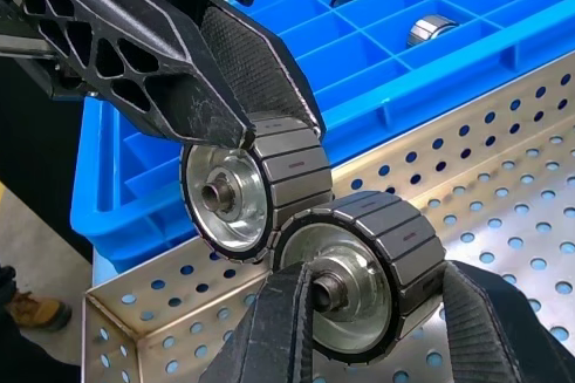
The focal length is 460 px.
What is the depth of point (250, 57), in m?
0.150
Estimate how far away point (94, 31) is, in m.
0.107
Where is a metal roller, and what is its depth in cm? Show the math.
Pixel: (374, 253)
Opposite edges: (329, 204), (401, 337)
Size in pixels = sqrt((401 - 329)^2 + (337 - 204)^2) = 151 px
True size: about 3.3 cm
Depth = focal length * true size / size in pixels = 460 * 3.3 / 151 = 10.1 cm
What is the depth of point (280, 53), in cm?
14.6
